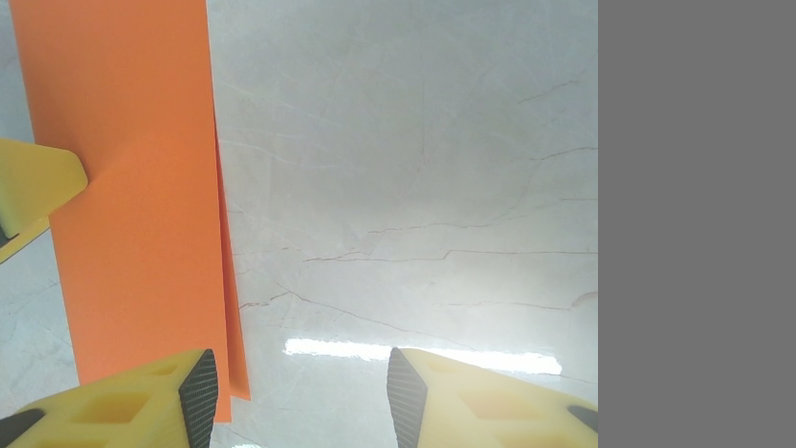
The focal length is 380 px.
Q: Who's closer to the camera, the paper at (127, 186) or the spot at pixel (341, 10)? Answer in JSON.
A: {"value": "spot at pixel (341, 10)"}
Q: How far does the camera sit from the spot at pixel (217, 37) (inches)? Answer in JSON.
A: {"value_in": 5.4}
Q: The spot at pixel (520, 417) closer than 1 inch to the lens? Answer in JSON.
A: {"value": false}
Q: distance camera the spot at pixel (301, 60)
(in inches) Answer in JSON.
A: {"value_in": 4.9}
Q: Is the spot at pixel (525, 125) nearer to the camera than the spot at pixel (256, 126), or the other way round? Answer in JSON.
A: {"value": "spot at pixel (525, 125)"}
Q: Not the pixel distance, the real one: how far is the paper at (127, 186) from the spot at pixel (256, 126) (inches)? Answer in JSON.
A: {"value_in": 2.7}
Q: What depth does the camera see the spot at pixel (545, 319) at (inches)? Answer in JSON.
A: {"value_in": 4.2}
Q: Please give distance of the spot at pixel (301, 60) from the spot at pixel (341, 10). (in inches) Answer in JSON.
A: {"value_in": 0.8}
